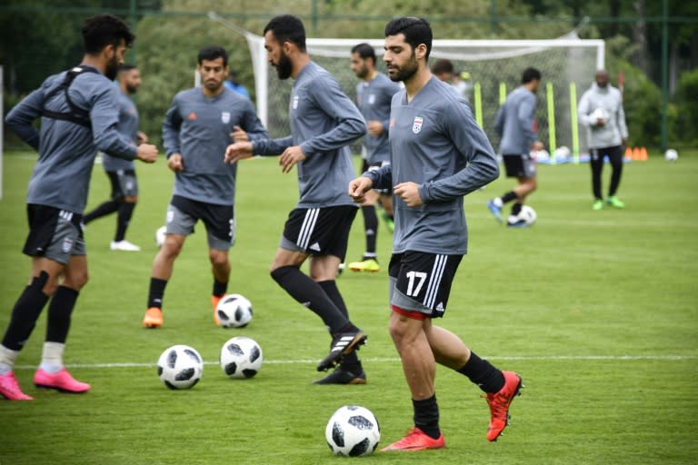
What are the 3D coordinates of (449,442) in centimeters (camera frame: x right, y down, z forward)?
(53, 110, 1247)

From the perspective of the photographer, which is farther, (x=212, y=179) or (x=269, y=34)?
(x=212, y=179)

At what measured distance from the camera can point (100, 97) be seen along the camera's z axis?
47.0 ft

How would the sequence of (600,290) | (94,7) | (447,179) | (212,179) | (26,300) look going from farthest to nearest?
1. (94,7)
2. (600,290)
3. (212,179)
4. (26,300)
5. (447,179)

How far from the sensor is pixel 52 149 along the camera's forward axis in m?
14.6

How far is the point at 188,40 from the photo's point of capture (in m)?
77.8

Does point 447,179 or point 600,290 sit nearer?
point 447,179

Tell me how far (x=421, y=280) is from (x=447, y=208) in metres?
0.43

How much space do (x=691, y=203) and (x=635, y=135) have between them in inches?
1285

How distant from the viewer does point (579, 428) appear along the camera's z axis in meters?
13.1

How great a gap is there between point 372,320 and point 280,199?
2622 cm

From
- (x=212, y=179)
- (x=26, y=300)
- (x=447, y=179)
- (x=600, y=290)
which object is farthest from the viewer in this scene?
(x=600, y=290)

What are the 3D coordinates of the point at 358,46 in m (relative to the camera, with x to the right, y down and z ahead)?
(0.10, -1.98, 25.33)

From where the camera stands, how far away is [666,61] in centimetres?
7569

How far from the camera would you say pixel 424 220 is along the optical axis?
12.0m

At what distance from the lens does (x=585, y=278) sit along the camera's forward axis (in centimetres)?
2562

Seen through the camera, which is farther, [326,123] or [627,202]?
[627,202]

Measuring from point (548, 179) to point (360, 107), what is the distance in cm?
3004

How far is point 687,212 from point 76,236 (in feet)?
87.6

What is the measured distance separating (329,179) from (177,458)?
14.9 ft

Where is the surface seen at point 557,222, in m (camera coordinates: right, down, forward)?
(3.33, -0.17, 38.03)

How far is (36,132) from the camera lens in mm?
15633

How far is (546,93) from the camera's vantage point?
71.4 meters
